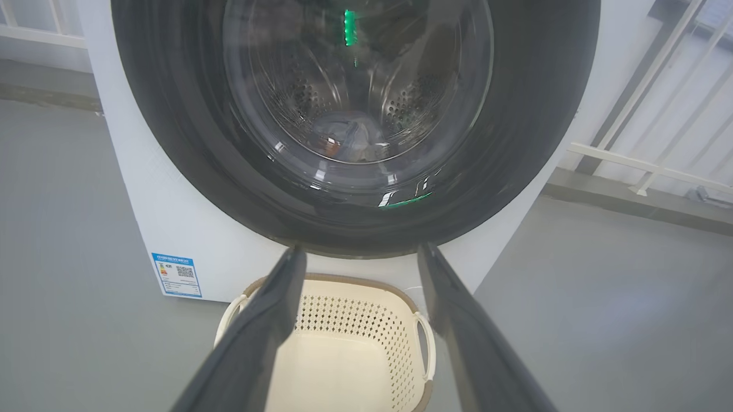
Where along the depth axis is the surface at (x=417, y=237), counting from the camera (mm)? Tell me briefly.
400mm or so.
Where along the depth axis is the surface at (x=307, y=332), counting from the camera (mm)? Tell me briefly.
555mm or so.
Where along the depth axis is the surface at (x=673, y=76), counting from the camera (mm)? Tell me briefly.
1147mm or so.
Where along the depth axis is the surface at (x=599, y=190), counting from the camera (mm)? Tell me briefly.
1379mm or so.
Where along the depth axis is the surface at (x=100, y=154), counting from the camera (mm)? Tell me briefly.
879mm or so.
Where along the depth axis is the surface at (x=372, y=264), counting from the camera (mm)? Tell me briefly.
504mm or so.
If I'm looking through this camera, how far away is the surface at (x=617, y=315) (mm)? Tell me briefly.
Approximately 750mm.
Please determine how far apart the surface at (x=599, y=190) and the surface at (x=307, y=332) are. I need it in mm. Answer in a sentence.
My estimate is 1538mm.
